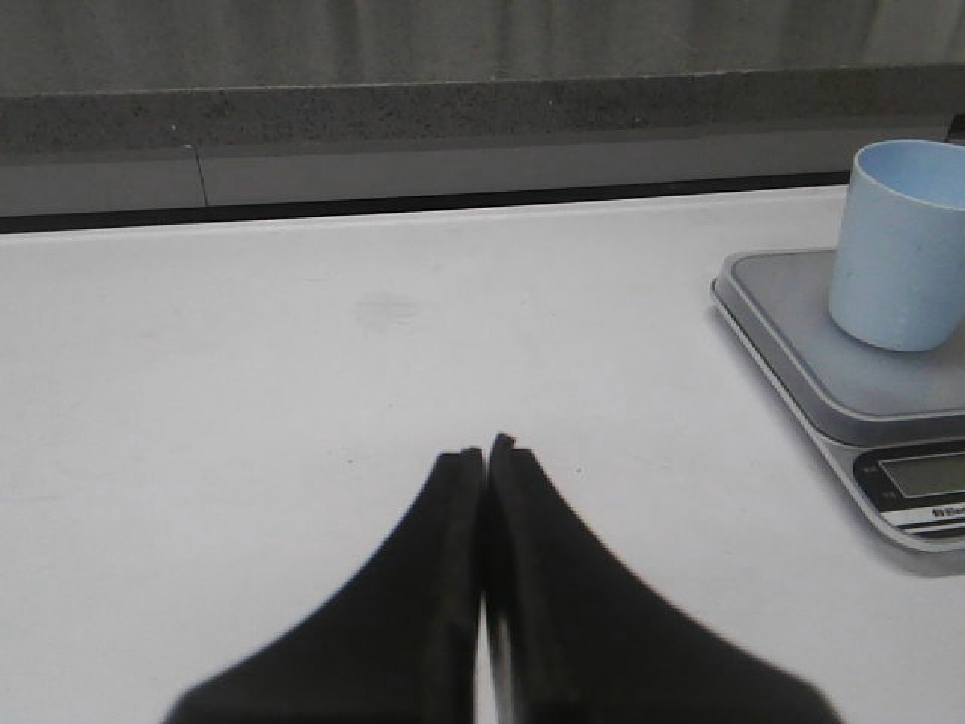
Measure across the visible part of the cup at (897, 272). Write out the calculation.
Physical size ≈ 10.2 cm
Endpoints: (897, 141), (897, 350)
Size in pixels = 350 - 141 = 209 px
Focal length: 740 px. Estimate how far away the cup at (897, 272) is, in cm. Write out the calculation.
Distance from the camera = focal length × physical size / size in pixels = 740 × 10.2 / 209 = 36.1 cm
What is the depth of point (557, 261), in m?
0.503
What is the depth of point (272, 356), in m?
0.413
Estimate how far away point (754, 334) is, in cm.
39.0
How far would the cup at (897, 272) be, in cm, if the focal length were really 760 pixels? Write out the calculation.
Distance from the camera = focal length × physical size / size in pixels = 760 × 10.2 / 209 = 37.1 cm
